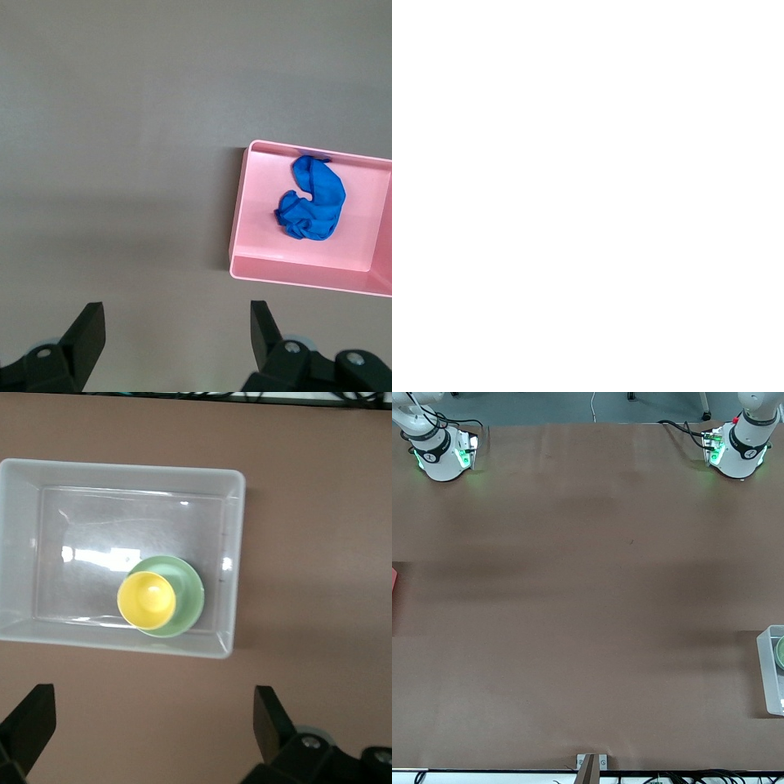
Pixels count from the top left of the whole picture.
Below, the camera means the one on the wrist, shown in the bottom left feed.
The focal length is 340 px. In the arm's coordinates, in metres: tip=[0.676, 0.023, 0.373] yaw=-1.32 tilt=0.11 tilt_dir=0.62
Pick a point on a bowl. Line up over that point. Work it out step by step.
Bowl: at (190, 601)
Going straight down, the gripper lands at: (178, 626)
Gap right in the image ≈ 0.016 m
Gap up in the image ≈ 0.034 m
Image right, in the arm's axes = (cos(yaw), sin(yaw)) = (cos(-1.32), sin(-1.32)) = (0.248, -0.969)
Image up, in the arm's axes = (-sin(yaw), cos(yaw)) = (0.969, 0.248)
Move = gap right × image right + gap up × image up = 0.016 × (0.248, -0.969) + 0.034 × (0.969, 0.248) = (0.037, -0.007) m
Goal = tip + move = (0.676, 0.023) + (0.037, -0.007) = (0.713, 0.016) m
Length of the move = √(0.037² + (-0.007)²) = 0.038 m
Lined up before the move (within 0.02 m)? 0.038 ≥ 0.02, so no
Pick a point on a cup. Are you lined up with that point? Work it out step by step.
Cup: at (147, 599)
Going straight down, the gripper lands at: (178, 626)
Gap right in the image ≈ -0.040 m
Gap up in the image ≈ 0.039 m
Image right, in the arm's axes = (cos(yaw), sin(yaw)) = (cos(-1.32), sin(-1.32)) = (0.248, -0.969)
Image up, in the arm's axes = (-sin(yaw), cos(yaw)) = (0.969, 0.248)
Move = gap right × image right + gap up × image up = -0.040 × (0.248, -0.969) + 0.039 × (0.969, 0.248) = (0.028, 0.048) m
Goal = tip + move = (0.676, 0.023) + (0.028, 0.048) = (0.704, 0.071) m
Length of the move = √(0.028² + 0.048²) = 0.056 m
Lined up (within 0.02 m)? 0.056 ≥ 0.02, so no
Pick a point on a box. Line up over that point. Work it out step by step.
Box: at (68, 531)
Going straight down, the gripper lands at: (178, 626)
Gap right in the image ≈ -0.174 m
Gap up in the image ≈ 0.147 m
Image right, in the arm's axes = (cos(yaw), sin(yaw)) = (cos(-1.32), sin(-1.32)) = (0.248, -0.969)
Image up, in the arm's axes = (-sin(yaw), cos(yaw)) = (0.969, 0.248)
Move = gap right × image right + gap up × image up = -0.174 × (0.248, -0.969) + 0.147 × (0.969, 0.248) = (0.099, 0.205) m
Goal = tip + move = (0.676, 0.023) + (0.099, 0.205) = (0.775, 0.228) m
Length of the move = √(0.099² + 0.205²) = 0.228 m
Lined up before the move (within 0.02 m)? 0.228 ≥ 0.02, so no
